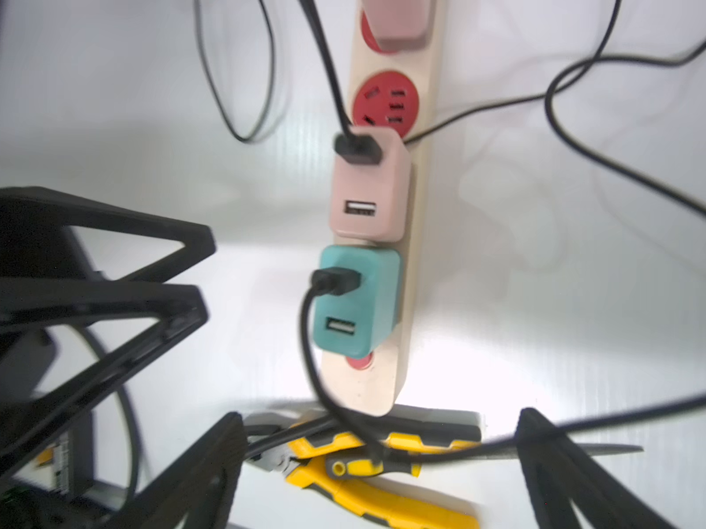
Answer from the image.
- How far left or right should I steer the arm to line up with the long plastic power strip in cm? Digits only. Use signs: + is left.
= 0.8
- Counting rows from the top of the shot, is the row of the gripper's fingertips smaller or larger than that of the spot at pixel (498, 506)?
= Smaller.
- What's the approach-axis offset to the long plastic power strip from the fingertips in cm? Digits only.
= 5.5
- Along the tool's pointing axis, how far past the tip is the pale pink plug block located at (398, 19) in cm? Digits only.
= 10.8
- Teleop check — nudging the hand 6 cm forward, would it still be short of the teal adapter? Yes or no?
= No.
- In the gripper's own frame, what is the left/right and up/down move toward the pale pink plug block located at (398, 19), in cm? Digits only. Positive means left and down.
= -0.8, -12.0
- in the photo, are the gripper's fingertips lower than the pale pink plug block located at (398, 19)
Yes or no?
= Yes.
